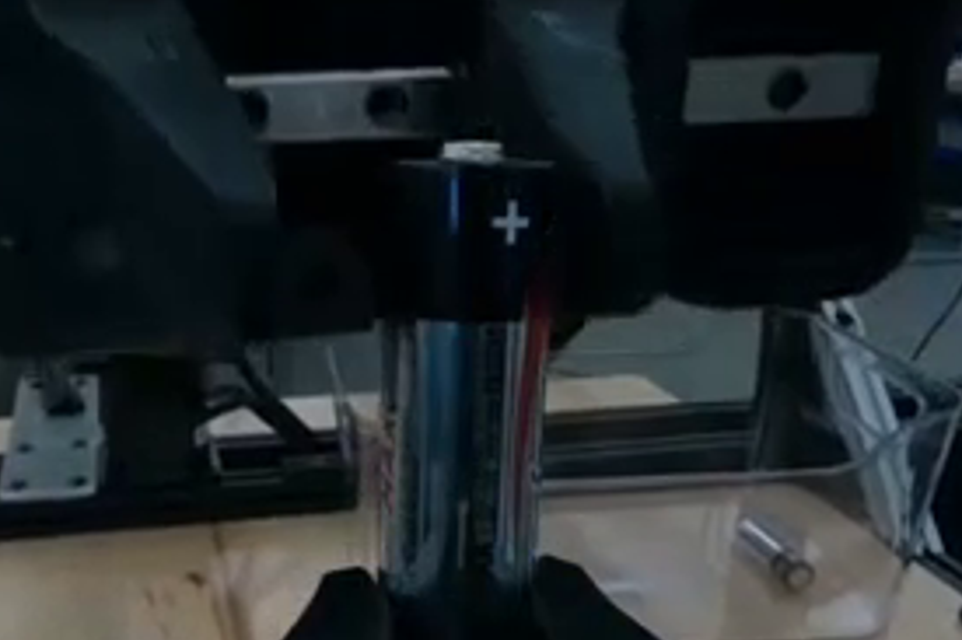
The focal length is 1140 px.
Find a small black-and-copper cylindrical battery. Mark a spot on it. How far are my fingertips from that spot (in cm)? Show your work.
Where the fingertips would meet: pixel (445, 624), depth ≈ 11.0 cm
Small black-and-copper cylindrical battery: pixel (467, 295), depth ≈ 9.2 cm
Forward = object depth - fingertip depth = 9.2 - 11.0 = -1.8 cm
Right of the fingertips ≈ 0.0 cm
Down from the fingertips ≈ -3.0 cm
Distance = √(forward² + right² + down²) = √((-1.8)² + 0.0² + (-3.0)²) = 3.5 cm
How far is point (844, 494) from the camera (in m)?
0.585
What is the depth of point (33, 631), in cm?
49.3
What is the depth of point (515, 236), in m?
0.092
